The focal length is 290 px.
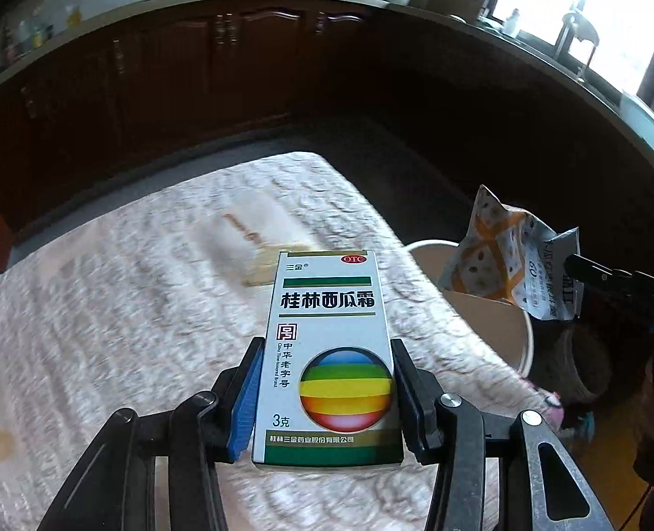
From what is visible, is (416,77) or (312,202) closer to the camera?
(312,202)

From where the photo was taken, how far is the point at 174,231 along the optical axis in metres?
0.270

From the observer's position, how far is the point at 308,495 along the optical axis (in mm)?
148

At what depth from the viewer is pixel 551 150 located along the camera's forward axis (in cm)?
76.2

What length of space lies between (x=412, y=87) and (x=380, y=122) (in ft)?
1.064

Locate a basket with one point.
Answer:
[576,364]

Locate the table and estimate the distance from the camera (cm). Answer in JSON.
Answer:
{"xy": [121, 299], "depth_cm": 21.7}

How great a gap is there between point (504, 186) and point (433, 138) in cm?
42.1

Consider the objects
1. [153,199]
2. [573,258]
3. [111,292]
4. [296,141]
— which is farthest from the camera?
[296,141]

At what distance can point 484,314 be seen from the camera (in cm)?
45.9

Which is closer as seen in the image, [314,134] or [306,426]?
[306,426]

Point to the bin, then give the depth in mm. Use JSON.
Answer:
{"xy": [493, 322], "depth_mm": 441}

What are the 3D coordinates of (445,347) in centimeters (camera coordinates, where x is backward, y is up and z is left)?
(-21.5, -6.7, -9.8)

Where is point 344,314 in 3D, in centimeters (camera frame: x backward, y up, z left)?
(-11.3, -1.9, -0.7)

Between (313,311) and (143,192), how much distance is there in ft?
4.067

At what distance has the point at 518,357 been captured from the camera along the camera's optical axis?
0.368m

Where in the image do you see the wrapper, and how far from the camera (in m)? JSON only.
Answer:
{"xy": [502, 257], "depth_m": 0.153}

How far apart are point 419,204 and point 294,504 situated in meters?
1.230

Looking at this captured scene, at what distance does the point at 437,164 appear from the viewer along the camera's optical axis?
128.7 cm

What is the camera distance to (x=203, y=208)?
29.3 centimetres

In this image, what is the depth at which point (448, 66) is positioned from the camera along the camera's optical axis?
95.1cm
